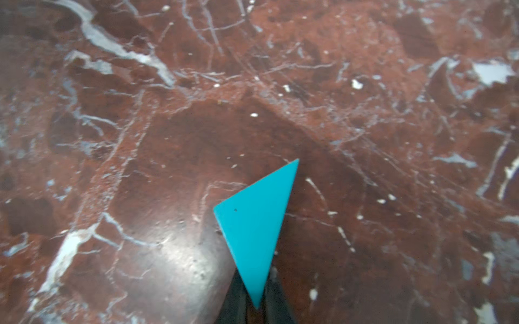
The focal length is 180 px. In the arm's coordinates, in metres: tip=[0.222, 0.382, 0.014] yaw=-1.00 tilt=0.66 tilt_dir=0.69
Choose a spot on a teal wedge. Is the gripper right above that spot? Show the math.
Teal wedge: pixel (255, 224)
Spot straight below the gripper: (250, 268)
Offset right in the picture ≈ 0.003 m
Offset up in the picture ≈ 0.022 m
Picture right, in the arm's axes = (cos(yaw), sin(yaw)) = (cos(-1.00), sin(-1.00)) = (0.540, -0.841)
Picture up, in the arm's axes = (-sin(yaw), cos(yaw)) = (0.841, 0.540)
Move = offset right × picture right + offset up × picture up = 0.003 × (0.540, -0.841) + 0.022 × (0.841, 0.540) = (0.020, 0.009) m
New position = tip + move = (0.222, 0.382) + (0.020, 0.009) = (0.242, 0.391) m
Distance to move = √(0.020² + 0.009²) = 0.022 m
Lined up (within 0.02 m)? 0.022 ≥ 0.02, so no
